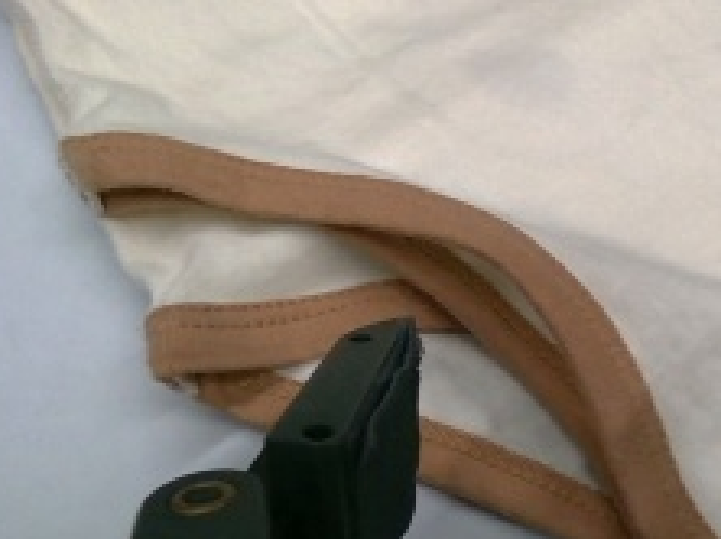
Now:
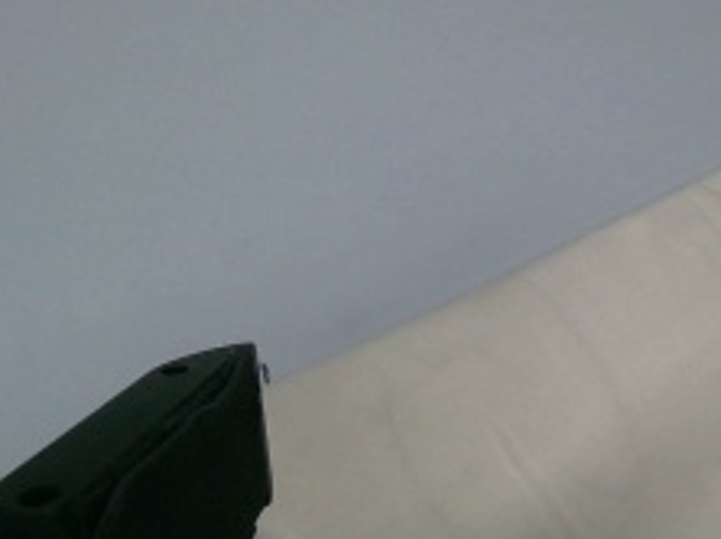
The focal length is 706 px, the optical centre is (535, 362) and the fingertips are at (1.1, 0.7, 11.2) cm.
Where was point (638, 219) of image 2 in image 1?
out of view
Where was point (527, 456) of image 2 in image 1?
out of view
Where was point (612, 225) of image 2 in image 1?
out of view
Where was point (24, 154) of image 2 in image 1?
out of view
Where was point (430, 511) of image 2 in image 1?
[222, 28]
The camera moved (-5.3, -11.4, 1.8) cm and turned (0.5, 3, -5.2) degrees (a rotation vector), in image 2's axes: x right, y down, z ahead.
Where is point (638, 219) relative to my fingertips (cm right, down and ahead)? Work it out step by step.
Match in image 1: out of view, so can't triangulate
Depth by eye ≈ 19.4 cm
Right of the camera = (x − centre x) × depth / focal length = (638 − 535) × 19.4 / 706 = 2.8 cm
Down from the camera = (y − centre y) × depth / focal length = (219 − 362) × 19.4 / 706 = -3.9 cm
Offset = (right, down, depth) − fingertips = (2.8, -3.9, 19.4) − (1.1, 0.7, 11.2) = (1.7, -4.6, 8.2) cm
If I closed now, would that point be between the fingertips? no
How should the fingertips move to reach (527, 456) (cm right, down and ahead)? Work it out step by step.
Match in image 1: out of view, so can't triangulate
Depth by eye ≈ 15.3 cm
Right of the camera = (x − centre x) × depth / focal length = (527 − 535) × 15.3 / 706 = -0.2 cm
Down from the camera = (y − centre y) × depth / focal length = (456 − 362) × 15.3 / 706 = 2.0 cm
Offset = (right, down, depth) − fingertips = (-0.2, 2.0, 15.3) − (1.1, 0.7, 11.2) = (-1.3, 1.3, 4.1) cm
If I closed now, would that point be between the fingertips? no
